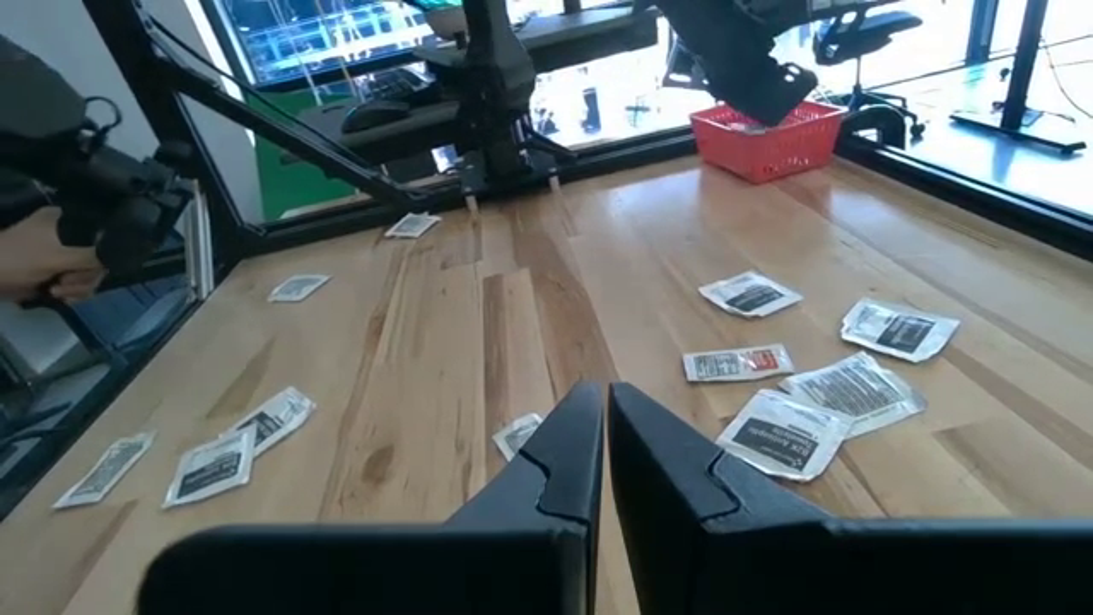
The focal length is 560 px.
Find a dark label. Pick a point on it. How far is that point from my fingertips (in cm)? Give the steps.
Where the fingertips would meet: at (612, 403), depth: about 10.9 cm
Dark label: at (760, 436), depth: about 28.5 cm
Ahead = object depth - fingertip depth = 28.5 - 10.9 = 17.6 cm
Right of the fingertips: about 9.4 cm
Down from the fingertips: about 4.7 cm
Total distance = sqrt(ahead^2 + right^2 + down^2) = sqrt(17.6^2 + 9.4^2 + 4.7^2) = 20.5 cm
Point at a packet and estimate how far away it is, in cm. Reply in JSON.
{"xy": [900, 332], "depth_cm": 33.7}
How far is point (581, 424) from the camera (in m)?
0.084
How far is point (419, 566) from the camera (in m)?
0.035
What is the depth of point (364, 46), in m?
3.372
